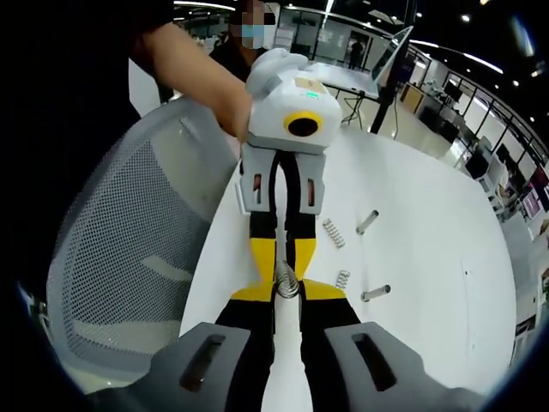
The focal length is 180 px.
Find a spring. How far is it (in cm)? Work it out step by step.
Location: (328, 225)
Opposite edges: (325, 220), (342, 246)
Apparent span = sqrt((342 - 325)**2 + (246 - 220)**2) = 31 px
True span ~ 5.1 cm
Distance from the camera = focal length * true span / apparent span = 180 * 5.1 / 31 = 29.6 cm
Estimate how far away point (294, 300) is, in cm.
21.8
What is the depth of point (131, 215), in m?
0.170
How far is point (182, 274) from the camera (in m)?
0.235
